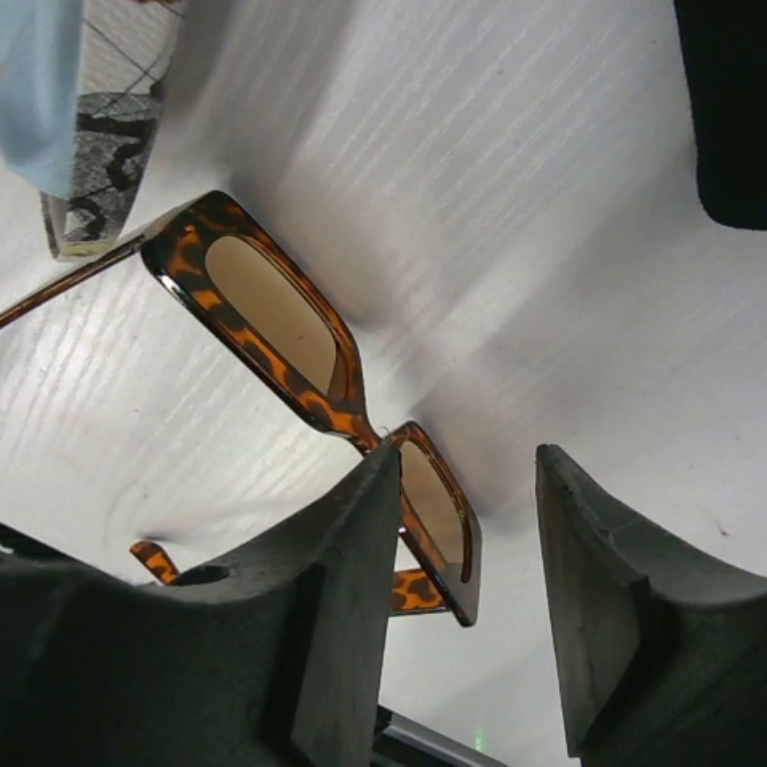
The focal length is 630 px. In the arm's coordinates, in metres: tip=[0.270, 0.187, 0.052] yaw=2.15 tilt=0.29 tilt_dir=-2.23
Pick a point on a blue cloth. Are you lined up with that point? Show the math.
Blue cloth: at (34, 35)
Spot straight below the gripper: (483, 357)
Offset right in the picture ≈ -0.076 m
Offset up in the picture ≈ 0.088 m
Picture right, in the arm's axes = (cos(yaw), sin(yaw)) = (cos(2.15), sin(2.15)) = (-0.547, 0.837)
Picture up, in the arm's axes = (-sin(yaw), cos(yaw)) = (-0.837, -0.547)
Move = offset right * picture right + offset up * picture up = -0.076 * (-0.547, 0.837) + 0.088 * (-0.837, -0.547) = (-0.032, -0.112) m
Target = tip + move = (0.270, 0.187) + (-0.032, -0.112) = (0.238, 0.075) m
Length of the move = sqrt((-0.032)^2 + (-0.112)^2) = 0.116 m
Lined up (within 0.02 m)? 0.116 >= 0.02, so no
